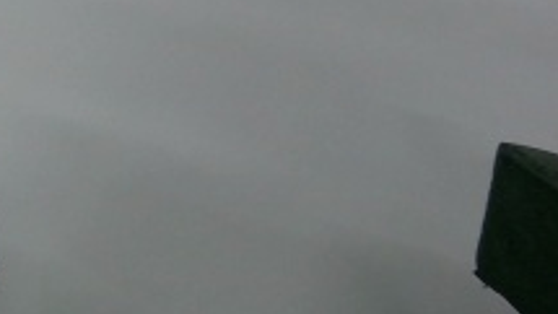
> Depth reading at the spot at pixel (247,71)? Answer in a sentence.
Along the camera's viewing axis, the spot at pixel (247,71) is 13.7 cm out.
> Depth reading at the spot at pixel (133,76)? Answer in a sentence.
Along the camera's viewing axis, the spot at pixel (133,76) is 13.1 cm out.
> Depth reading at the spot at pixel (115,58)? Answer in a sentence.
Along the camera's viewing axis, the spot at pixel (115,58) is 13.2 cm out.
